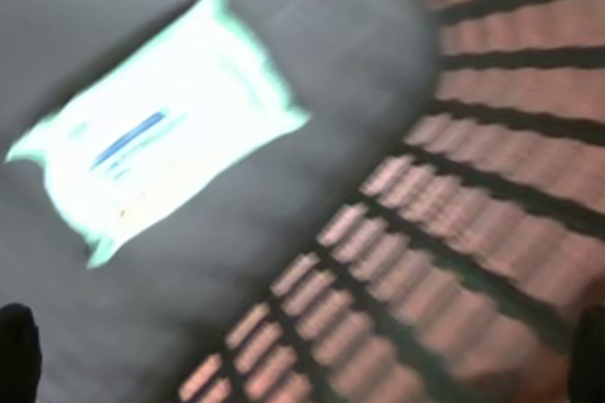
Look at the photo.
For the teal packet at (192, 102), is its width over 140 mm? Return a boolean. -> false
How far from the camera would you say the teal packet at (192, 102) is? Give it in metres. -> The teal packet at (192, 102) has a depth from the camera of 0.324 m.
